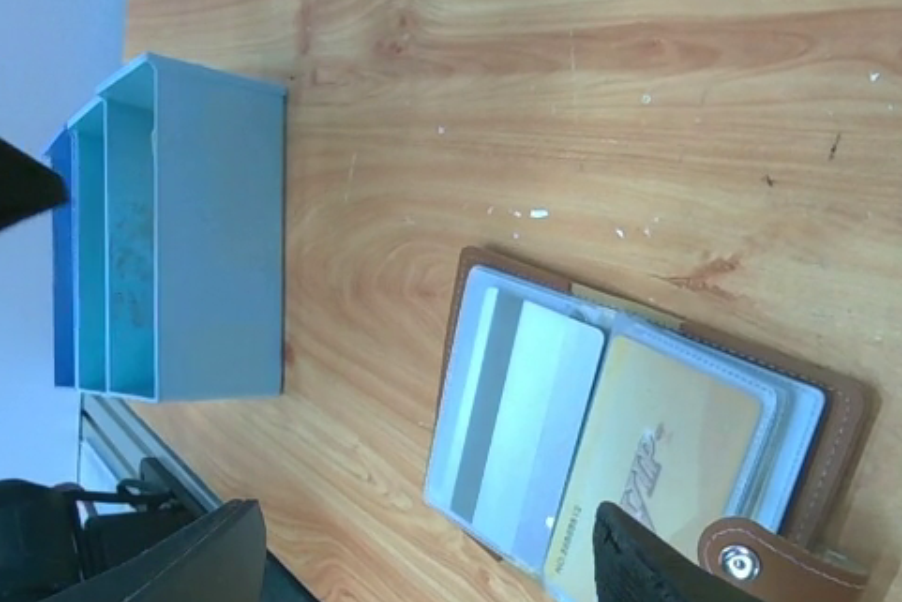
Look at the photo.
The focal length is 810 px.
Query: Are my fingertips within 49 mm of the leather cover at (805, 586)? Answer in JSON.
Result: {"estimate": false}
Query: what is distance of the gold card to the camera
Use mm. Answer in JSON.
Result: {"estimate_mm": 225}
